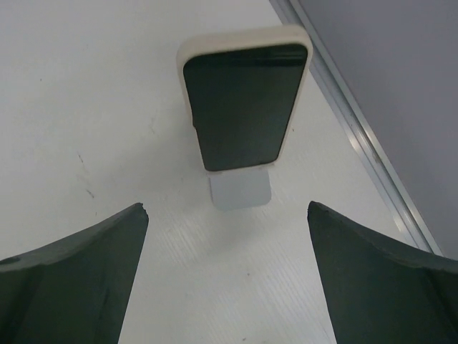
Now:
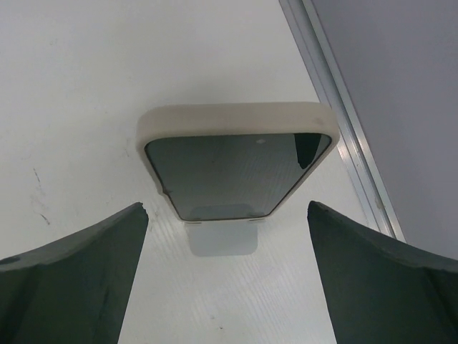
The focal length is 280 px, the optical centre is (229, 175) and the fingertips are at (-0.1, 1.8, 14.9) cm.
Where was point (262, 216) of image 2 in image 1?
[271, 161]
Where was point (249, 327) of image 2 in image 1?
[272, 272]
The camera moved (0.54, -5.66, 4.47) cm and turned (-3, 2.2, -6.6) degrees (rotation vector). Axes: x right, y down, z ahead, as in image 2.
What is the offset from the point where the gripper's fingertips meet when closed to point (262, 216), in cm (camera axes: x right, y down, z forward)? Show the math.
Same point in image 1: (271, 161)
Lens distortion: small
Corrected for the turn = (271, 161) rotated by (3, -2.2, 6.6) degrees = (262, 151)
Parallax in y = 151 - 216 = -65 px
Pixels from centre = 151 - 175 = -24 px
Depth = (focal length · move down - pixels from centre · move ahead) / parallax = (280 · (-5.66) - (-24) · 4.47) / (-65) = (-1584.8 - (-107.28)) / (-65) = -1477.52 / (-65) = 22.7 cm
Right of the camera = (x - centre x) · depth / focal length = (262 - 229) · 22.7 / 280 = 2.7 cm
Down from the camera = (y - centre y) · depth / focal length = (216 - 175) · 22.7 / 280 = 3.3 cm
From the fingertips = (right, down, depth) - fingertips = (2.7, 3.3, 22.7) - (-0.1, 1.8, 14.9) = (2.8, 1.5, 7.8) cm
Is that point where the fingertips would close? no
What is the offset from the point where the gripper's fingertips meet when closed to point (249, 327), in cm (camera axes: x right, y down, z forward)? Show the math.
Same point in image 1: (272, 272)
Lens distortion: small
Corrected for the turn = (272, 272) rotated by (3, -2.2, 6.6) degrees = (250, 259)
Parallax in y = 259 - 327 = -68 px
Pixels from centre = 259 - 175 = 84 px
Depth = (focal length · move down - pixels from centre · move ahead) / parallax = (280 · (-5.66) - 84 · 4.47) / (-68) = (-1584.8 - 375.48) / (-68) = -1960.28 / (-68) = 28.8 cm
Right of the camera ≈ 2.0 cm
Down from the camera ≈ 15.8 cm
From the fingertips = (right, down, depth) - fingertips = (2.0, 15.8, 28.8) - (-0.1, 1.8, 14.9) = (2.1, 14.0, 13.9) cm
Is that point where the fingertips would close? no
